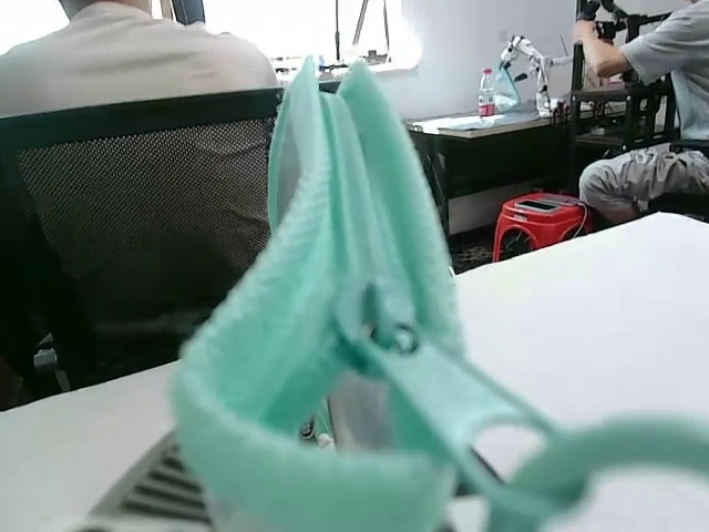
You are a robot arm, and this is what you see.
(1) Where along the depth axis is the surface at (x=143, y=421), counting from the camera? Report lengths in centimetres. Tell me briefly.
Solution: Approximately 37.4 centimetres.
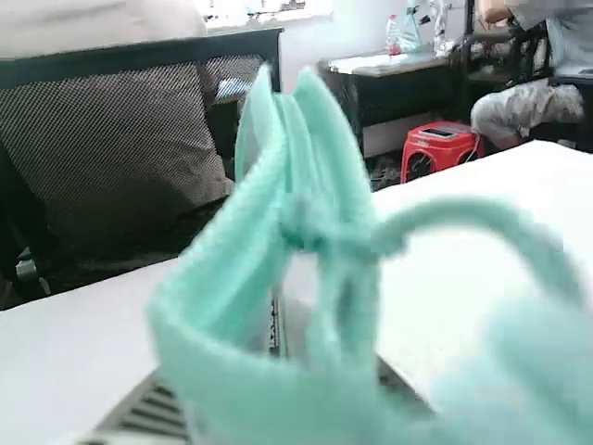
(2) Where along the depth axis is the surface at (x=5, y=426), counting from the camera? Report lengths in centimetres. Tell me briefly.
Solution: Approximately 28.3 centimetres.
